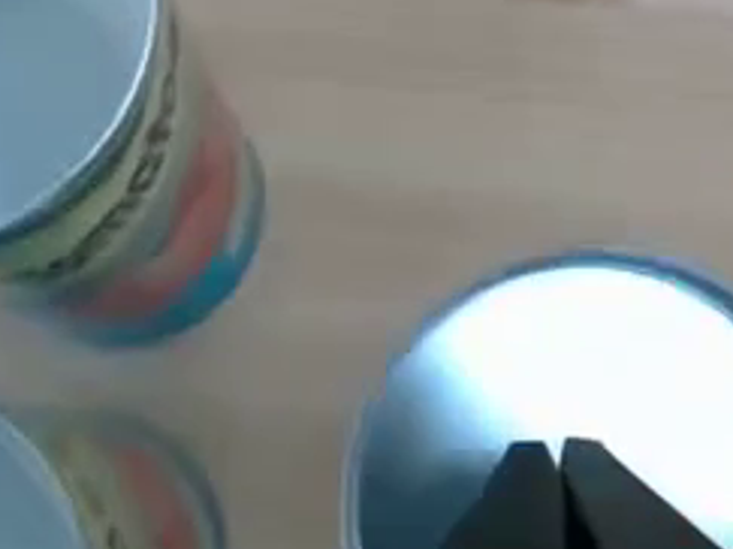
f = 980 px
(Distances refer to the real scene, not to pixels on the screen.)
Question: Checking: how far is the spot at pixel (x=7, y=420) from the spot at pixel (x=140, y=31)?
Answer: 56 mm

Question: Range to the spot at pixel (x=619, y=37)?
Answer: 239 mm

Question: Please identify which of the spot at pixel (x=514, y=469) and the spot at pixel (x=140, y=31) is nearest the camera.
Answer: The spot at pixel (x=514, y=469)

